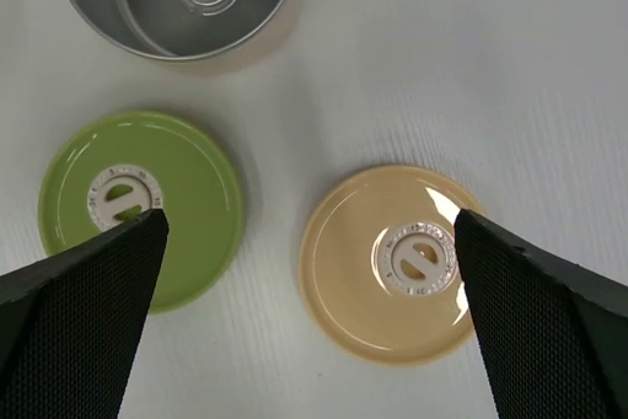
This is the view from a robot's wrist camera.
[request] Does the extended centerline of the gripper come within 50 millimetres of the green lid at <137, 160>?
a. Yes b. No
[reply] b
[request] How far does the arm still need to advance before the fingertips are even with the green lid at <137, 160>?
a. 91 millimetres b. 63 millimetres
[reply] a
